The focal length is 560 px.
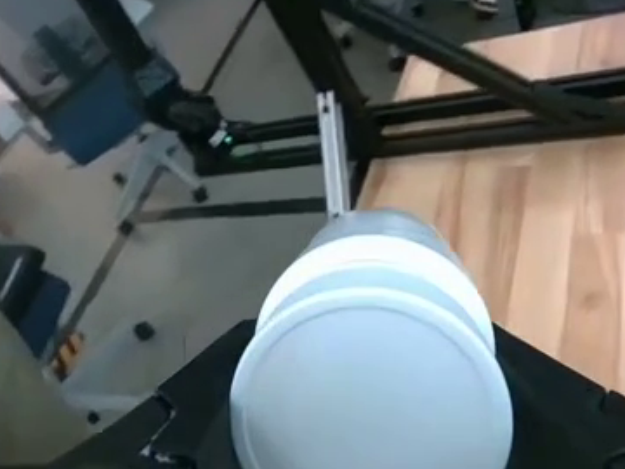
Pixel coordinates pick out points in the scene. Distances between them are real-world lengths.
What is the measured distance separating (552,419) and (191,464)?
0.146 feet

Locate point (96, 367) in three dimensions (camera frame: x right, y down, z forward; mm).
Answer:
(-756, 466, 1972)

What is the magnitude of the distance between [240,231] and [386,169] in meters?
1.467

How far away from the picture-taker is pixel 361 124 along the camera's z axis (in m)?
0.643

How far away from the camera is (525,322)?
0.464 m

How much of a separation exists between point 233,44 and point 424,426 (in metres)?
3.109

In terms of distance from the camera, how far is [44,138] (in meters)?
2.084

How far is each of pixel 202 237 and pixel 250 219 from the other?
214 mm

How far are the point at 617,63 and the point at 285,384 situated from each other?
63.8cm

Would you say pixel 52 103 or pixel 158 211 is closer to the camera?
pixel 52 103

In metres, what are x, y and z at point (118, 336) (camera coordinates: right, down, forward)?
(-0.694, 0.366, 2.027)

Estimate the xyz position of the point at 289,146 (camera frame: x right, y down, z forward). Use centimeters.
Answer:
(-3.2, -12.0, 78.1)

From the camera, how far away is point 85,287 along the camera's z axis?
2.287m

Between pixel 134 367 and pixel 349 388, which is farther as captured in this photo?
pixel 134 367

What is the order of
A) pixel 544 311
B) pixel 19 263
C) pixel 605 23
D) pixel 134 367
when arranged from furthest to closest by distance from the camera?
pixel 134 367 > pixel 19 263 > pixel 605 23 > pixel 544 311

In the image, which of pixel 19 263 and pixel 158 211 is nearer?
pixel 19 263

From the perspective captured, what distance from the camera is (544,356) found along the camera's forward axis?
8.6 cm

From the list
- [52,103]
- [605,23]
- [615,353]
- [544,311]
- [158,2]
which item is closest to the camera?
[615,353]

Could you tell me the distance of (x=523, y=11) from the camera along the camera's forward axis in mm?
1594

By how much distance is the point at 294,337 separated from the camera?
74 mm

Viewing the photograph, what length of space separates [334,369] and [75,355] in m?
2.224

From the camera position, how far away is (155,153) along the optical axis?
246.6 cm

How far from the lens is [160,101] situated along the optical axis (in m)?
0.717
